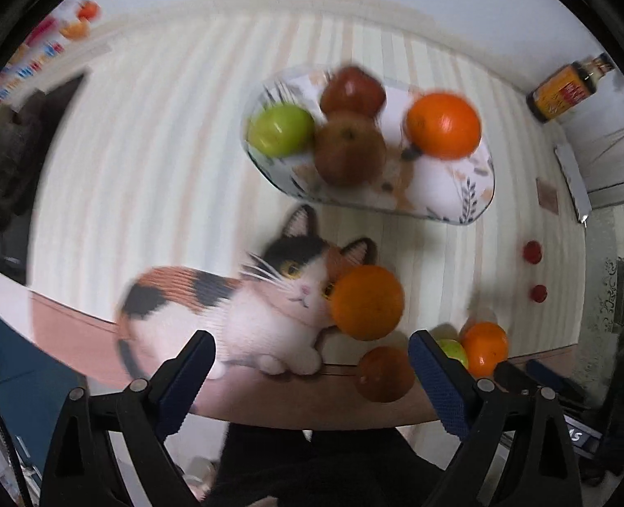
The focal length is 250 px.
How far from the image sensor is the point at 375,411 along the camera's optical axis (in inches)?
9.02

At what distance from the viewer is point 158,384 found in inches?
2.63

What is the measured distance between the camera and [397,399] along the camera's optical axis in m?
0.187

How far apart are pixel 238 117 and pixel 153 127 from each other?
4.38 inches

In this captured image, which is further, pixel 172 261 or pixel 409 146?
pixel 409 146

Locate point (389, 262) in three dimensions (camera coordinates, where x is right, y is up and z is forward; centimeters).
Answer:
(7.6, -0.9, 24.2)

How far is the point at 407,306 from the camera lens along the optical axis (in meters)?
0.240

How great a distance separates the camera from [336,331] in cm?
23.3

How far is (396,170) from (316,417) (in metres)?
0.271

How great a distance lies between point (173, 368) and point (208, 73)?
33.4cm

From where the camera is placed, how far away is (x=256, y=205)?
0.237 m

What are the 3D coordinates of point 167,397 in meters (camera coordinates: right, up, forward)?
(-0.048, -0.047, 0.063)

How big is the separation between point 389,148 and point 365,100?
0.070m

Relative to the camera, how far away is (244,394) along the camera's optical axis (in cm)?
22.1

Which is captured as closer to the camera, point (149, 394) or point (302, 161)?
point (149, 394)

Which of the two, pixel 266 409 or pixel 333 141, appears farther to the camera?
pixel 266 409

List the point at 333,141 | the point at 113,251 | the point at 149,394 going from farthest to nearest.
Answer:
the point at 113,251 → the point at 333,141 → the point at 149,394

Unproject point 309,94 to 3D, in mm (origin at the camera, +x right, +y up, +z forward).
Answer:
(-3, 174, 238)

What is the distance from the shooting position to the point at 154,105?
0.237 meters

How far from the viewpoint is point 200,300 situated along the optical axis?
0.740ft

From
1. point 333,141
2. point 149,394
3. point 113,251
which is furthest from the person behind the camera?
point 113,251

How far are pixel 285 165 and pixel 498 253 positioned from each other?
10.72 inches

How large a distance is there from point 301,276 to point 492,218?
248mm
